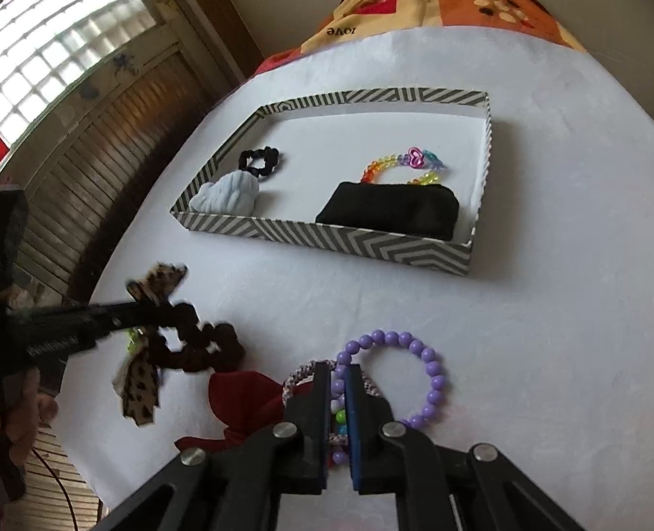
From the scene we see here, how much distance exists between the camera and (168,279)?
0.199 metres

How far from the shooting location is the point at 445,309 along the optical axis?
185 millimetres

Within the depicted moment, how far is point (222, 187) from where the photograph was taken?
29.5cm

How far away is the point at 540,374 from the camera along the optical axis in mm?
138

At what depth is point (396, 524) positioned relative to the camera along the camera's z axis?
0.390ft

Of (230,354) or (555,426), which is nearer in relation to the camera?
(555,426)

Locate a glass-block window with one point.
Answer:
[42,39]

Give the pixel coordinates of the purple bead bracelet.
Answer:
(421, 351)

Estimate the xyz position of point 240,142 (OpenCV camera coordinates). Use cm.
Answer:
(-12.6, -18.3, 39.4)

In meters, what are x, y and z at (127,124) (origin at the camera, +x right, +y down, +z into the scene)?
(-0.440, -0.326, 0.489)

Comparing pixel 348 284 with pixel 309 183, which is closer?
pixel 348 284

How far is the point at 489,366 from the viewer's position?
0.507ft

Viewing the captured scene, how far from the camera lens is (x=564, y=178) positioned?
0.205 metres

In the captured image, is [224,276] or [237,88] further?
[237,88]

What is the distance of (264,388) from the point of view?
6.44 inches

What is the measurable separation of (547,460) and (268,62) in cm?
68.7

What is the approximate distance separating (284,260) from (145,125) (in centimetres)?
57.5

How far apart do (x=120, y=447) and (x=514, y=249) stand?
41.2 centimetres

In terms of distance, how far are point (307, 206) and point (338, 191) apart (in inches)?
2.00
